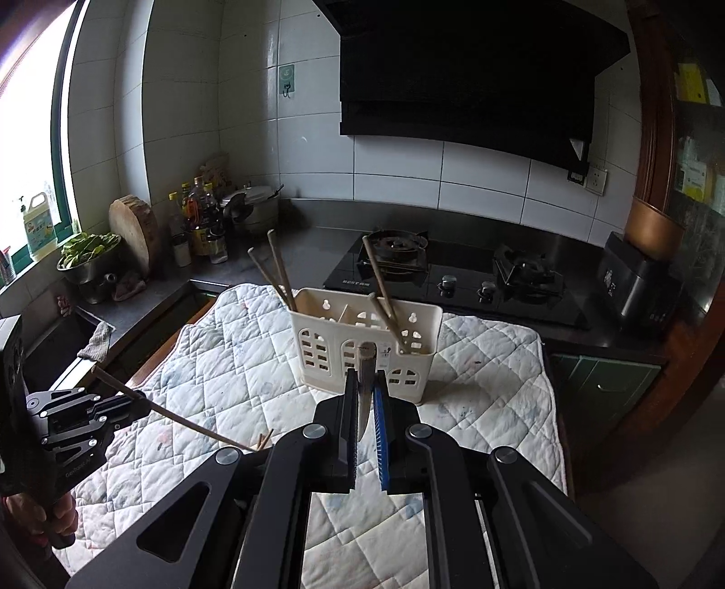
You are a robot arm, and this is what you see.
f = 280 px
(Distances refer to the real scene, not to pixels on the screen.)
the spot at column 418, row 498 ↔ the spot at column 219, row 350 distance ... 43 centimeters
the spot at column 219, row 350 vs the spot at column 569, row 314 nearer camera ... the spot at column 219, row 350
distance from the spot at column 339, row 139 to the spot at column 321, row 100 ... 18 centimeters
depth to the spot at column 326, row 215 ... 109 centimeters
